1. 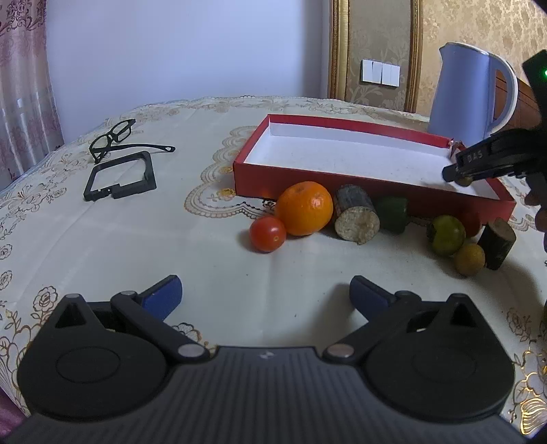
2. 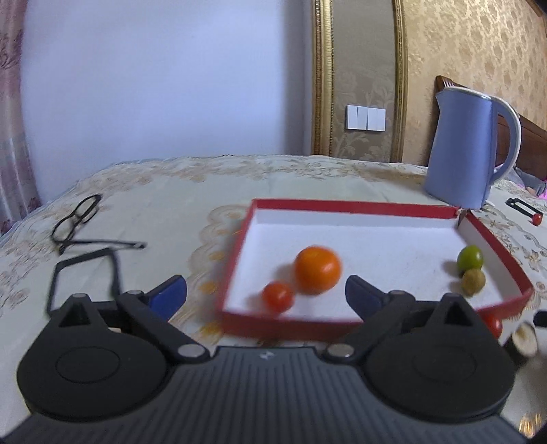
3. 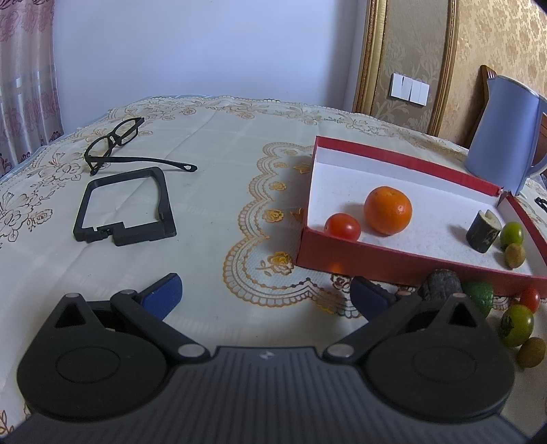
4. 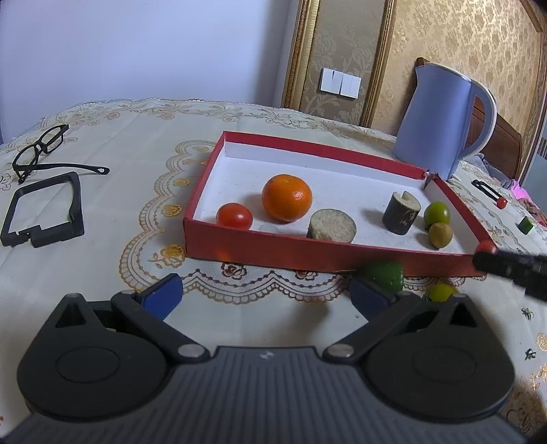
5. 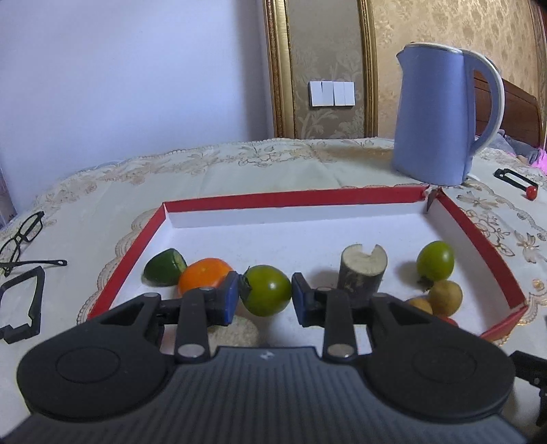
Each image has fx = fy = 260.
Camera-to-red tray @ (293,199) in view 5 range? approx. 26.8 centimetres
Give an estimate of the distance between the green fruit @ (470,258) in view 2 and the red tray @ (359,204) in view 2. approx. 16.0 centimetres
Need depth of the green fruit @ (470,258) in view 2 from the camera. approx. 21.0 centimetres
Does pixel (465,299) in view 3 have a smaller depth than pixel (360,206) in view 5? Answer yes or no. yes
